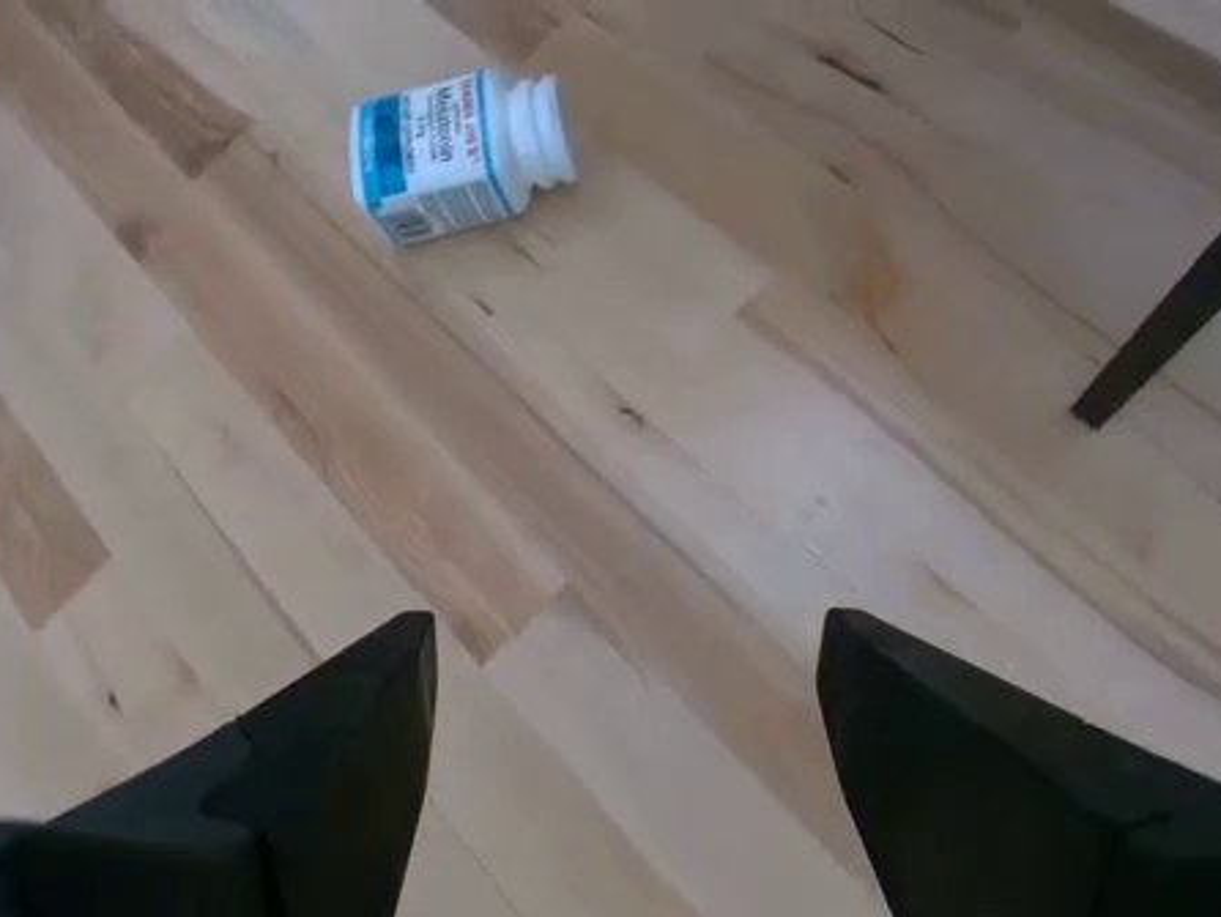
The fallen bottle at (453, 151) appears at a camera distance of 33.0 cm.
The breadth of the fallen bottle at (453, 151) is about 5.4 cm.
